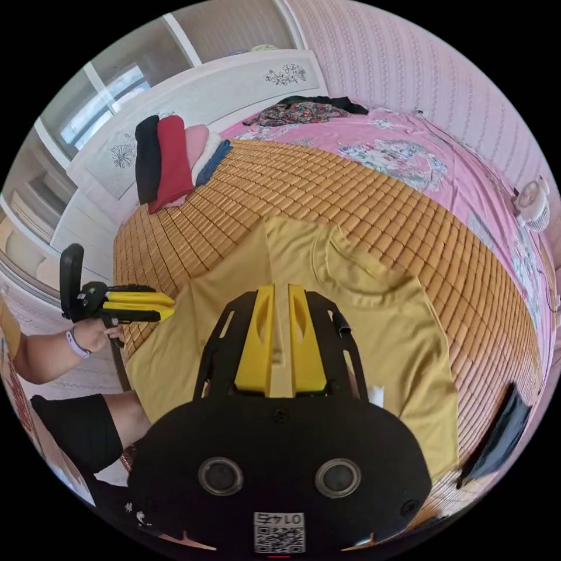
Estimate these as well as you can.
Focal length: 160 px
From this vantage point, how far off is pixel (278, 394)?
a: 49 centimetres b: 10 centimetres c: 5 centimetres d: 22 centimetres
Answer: d
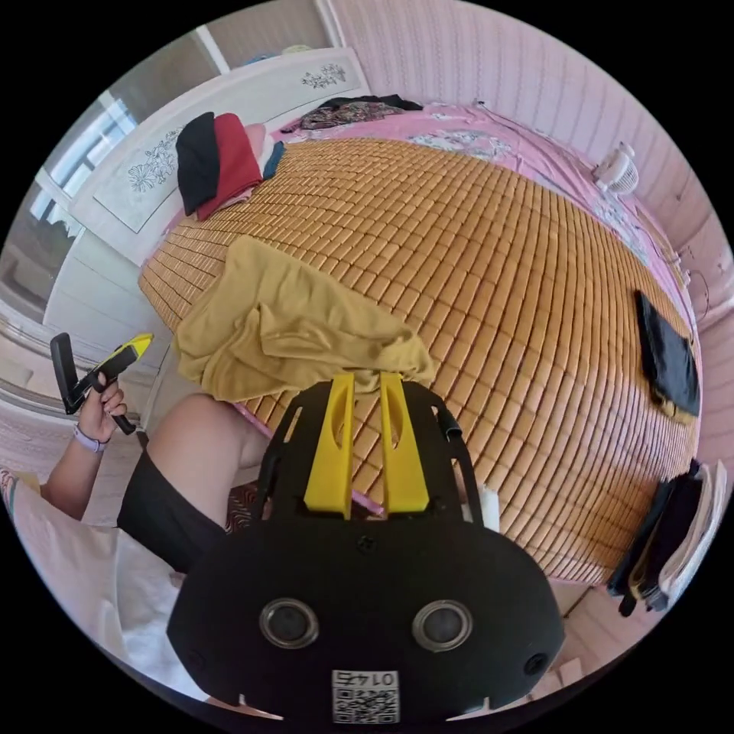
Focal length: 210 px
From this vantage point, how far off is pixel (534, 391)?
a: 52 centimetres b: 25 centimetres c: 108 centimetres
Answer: b
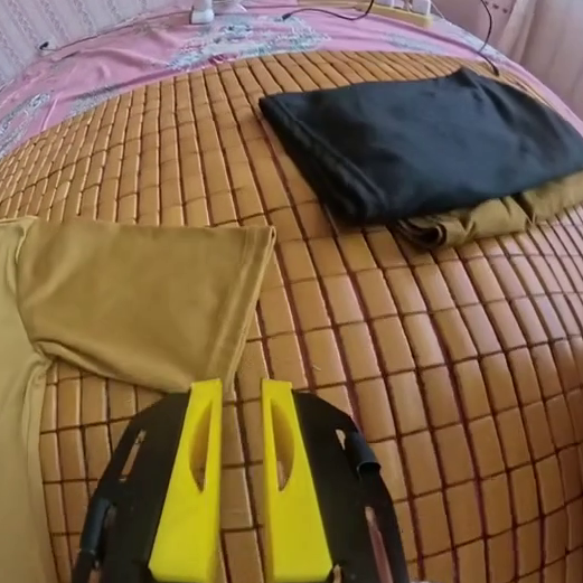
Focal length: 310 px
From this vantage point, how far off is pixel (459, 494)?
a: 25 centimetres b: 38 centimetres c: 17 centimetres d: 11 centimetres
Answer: c
